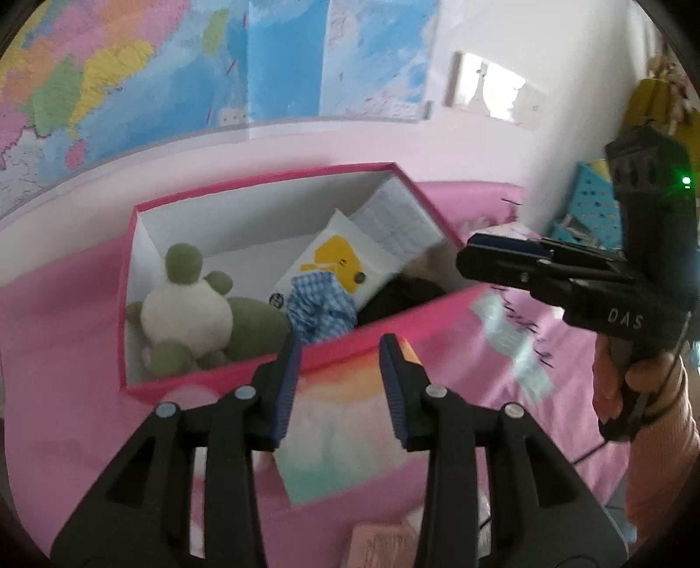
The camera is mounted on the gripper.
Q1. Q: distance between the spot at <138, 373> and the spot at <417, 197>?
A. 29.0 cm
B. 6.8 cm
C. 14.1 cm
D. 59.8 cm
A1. A

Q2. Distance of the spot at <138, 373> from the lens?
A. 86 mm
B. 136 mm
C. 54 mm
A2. B

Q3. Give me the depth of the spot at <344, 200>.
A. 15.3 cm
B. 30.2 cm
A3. B

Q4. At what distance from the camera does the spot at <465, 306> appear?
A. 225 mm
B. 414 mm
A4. A

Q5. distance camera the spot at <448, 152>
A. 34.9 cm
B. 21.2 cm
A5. A

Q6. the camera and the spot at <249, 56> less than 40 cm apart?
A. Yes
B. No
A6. A

